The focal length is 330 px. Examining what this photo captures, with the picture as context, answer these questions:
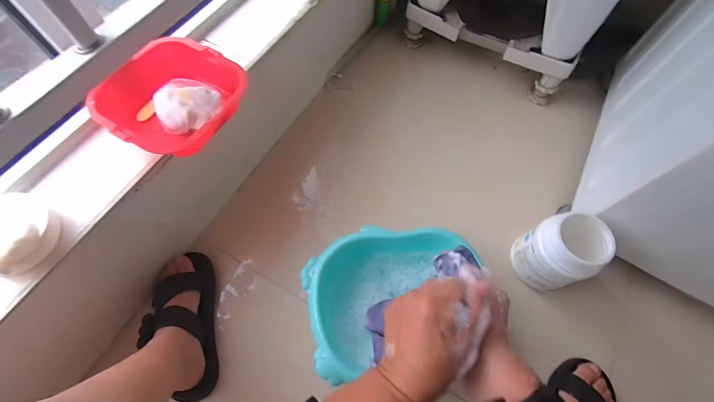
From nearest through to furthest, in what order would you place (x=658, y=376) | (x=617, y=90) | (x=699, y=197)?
1. (x=699, y=197)
2. (x=658, y=376)
3. (x=617, y=90)

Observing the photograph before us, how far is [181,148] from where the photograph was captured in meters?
0.457

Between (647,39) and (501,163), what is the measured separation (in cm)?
40.4

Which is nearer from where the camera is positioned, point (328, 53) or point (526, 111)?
point (328, 53)

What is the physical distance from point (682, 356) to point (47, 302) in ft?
3.341

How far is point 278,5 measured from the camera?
2.121ft

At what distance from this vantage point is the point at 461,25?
81.4 cm

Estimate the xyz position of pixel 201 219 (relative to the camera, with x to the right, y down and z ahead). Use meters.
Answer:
(-0.352, 0.042, 0.753)

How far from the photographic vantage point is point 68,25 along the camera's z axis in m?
0.358

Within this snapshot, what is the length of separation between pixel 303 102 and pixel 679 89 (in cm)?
69.1

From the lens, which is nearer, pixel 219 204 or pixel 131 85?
pixel 131 85

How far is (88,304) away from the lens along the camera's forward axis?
518 mm

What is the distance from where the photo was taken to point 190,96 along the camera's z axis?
485 mm

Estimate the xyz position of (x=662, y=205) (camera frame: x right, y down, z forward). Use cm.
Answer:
(48.9, 0.8, 53.1)

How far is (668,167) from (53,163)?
898 millimetres

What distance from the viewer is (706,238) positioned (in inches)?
19.58

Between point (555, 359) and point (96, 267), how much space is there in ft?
2.792

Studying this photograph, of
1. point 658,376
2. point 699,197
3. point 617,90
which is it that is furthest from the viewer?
point 617,90

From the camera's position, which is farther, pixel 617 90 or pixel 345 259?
pixel 617 90

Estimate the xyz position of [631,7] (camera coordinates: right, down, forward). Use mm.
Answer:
(725, -510, 875)

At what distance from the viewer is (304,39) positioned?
0.680 m

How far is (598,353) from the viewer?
2.062 ft

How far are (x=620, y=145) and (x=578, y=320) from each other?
349 mm
